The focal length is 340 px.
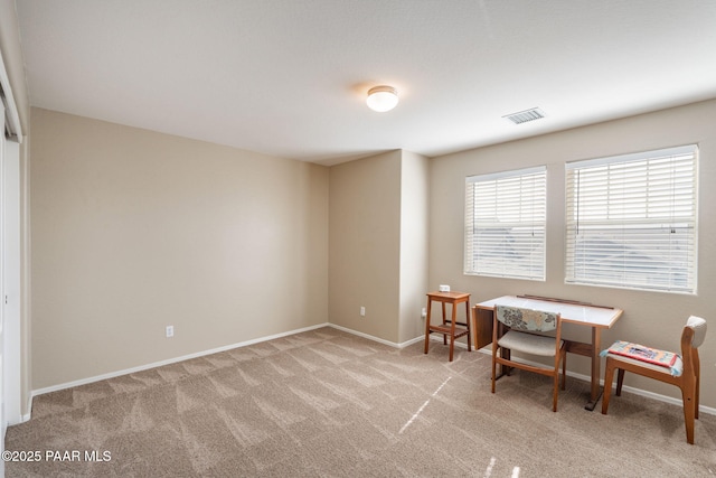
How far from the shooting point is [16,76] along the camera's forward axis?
1953 mm

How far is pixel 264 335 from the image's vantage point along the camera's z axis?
4.46m

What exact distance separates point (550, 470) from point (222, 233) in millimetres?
3702

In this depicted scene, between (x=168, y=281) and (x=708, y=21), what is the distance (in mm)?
4520

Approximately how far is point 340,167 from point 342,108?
6.97 ft

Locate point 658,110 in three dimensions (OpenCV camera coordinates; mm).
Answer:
(2547, -1091, 2916)

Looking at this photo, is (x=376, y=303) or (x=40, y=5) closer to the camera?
(x=40, y=5)

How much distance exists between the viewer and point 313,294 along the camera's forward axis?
505cm

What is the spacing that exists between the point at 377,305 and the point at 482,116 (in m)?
2.53

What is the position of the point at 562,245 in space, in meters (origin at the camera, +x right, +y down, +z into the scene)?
(2.06, 0.07, 3.48)

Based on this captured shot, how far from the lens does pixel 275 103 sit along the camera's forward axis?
2801 mm

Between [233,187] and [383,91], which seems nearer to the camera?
[383,91]

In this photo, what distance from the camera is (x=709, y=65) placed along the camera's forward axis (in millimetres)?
2176

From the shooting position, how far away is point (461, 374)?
11.2ft

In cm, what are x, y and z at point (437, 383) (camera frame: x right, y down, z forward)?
(75, 135, 321)

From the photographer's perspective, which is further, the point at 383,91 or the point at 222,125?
the point at 222,125

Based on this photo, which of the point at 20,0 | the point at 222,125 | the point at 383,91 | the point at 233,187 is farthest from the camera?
the point at 233,187

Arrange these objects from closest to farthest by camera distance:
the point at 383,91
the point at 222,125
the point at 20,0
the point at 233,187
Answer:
1. the point at 20,0
2. the point at 383,91
3. the point at 222,125
4. the point at 233,187

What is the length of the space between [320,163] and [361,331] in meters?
2.46

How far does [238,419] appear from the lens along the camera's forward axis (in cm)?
255

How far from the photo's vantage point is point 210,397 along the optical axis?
9.47 ft

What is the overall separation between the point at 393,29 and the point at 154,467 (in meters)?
2.82

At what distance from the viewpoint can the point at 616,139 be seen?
3.13 m
